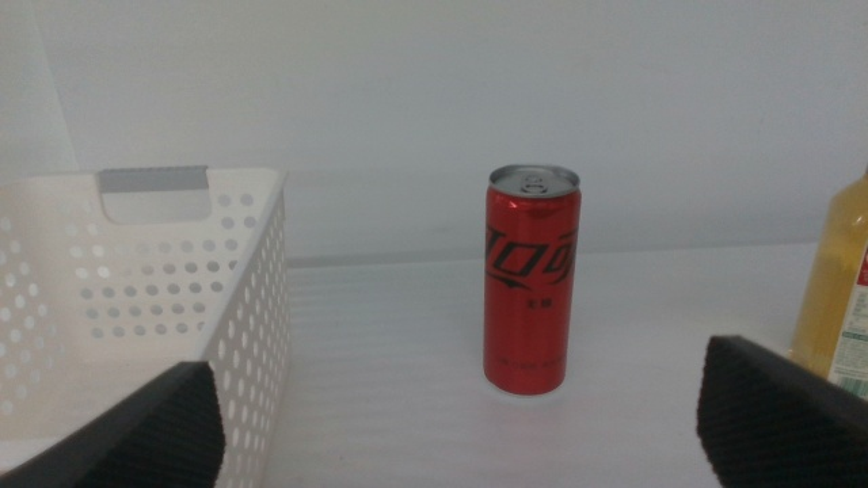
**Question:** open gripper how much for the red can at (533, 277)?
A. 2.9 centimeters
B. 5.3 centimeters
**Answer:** B

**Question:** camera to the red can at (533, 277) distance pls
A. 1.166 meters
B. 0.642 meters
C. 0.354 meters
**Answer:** C

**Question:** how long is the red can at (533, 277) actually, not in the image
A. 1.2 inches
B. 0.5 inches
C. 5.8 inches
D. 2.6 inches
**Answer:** C

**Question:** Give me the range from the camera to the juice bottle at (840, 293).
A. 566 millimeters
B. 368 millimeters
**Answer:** B

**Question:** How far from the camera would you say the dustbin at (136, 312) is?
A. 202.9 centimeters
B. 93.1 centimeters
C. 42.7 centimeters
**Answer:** C

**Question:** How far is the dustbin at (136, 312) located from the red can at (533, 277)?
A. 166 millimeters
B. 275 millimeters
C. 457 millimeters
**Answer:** B

